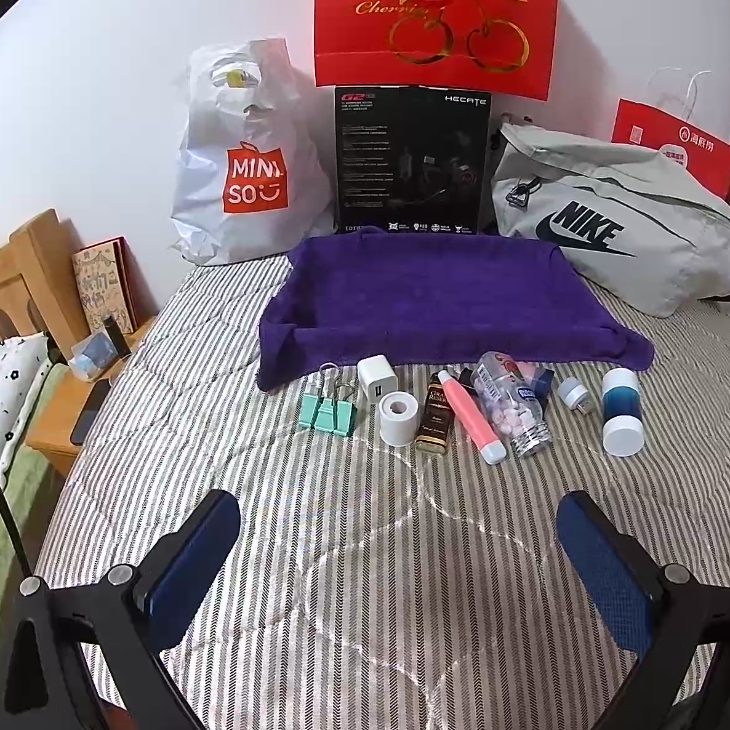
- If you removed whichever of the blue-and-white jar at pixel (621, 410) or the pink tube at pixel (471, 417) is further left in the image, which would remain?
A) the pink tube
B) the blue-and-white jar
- B
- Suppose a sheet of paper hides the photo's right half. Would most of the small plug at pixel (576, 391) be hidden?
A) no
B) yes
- B
